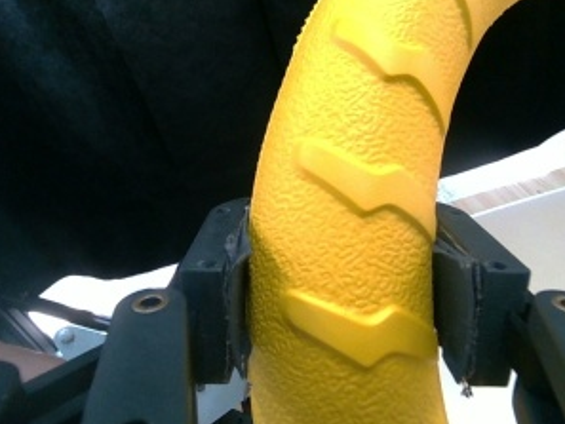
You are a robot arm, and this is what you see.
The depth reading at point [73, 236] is 130.1 cm.
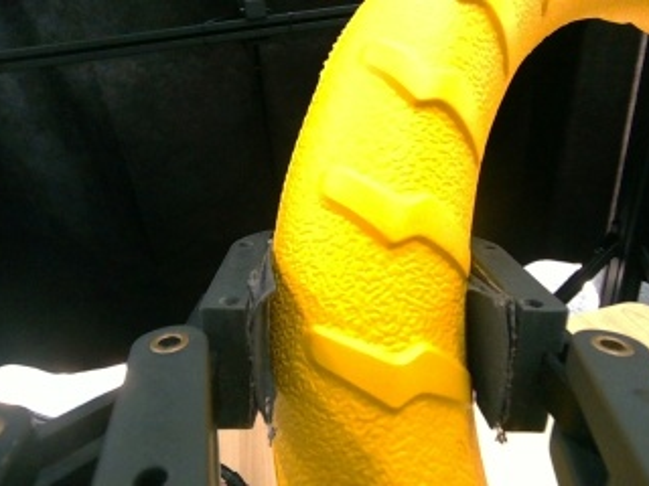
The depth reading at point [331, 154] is 8.3 cm.
